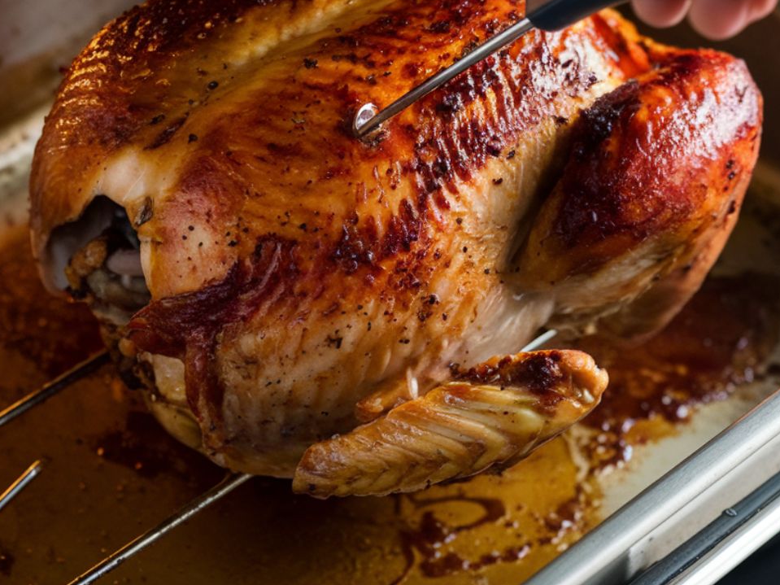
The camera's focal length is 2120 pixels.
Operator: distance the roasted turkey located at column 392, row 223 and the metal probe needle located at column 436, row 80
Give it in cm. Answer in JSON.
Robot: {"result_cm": 5.8}
